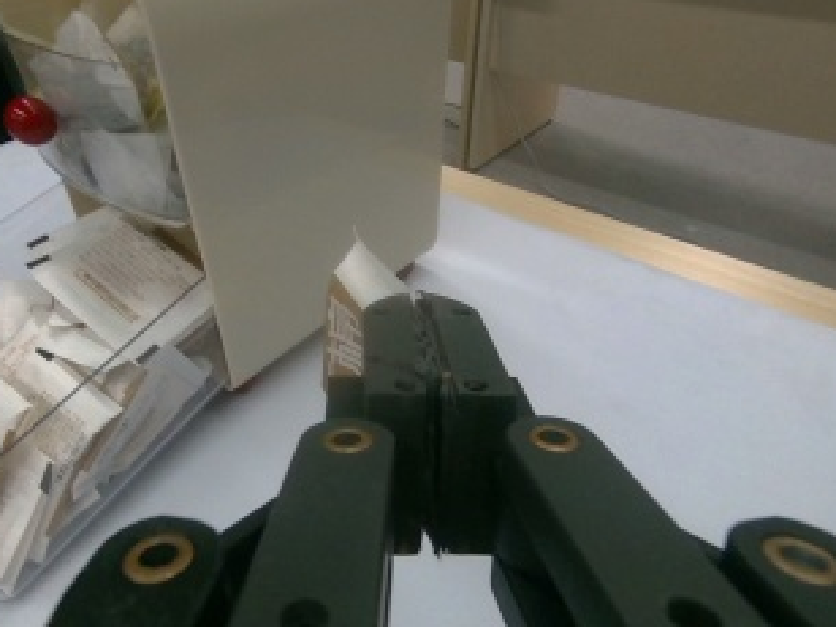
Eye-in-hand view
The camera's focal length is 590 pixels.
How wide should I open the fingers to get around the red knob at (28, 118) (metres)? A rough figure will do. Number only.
0.02

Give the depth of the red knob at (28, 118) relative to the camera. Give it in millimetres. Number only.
210

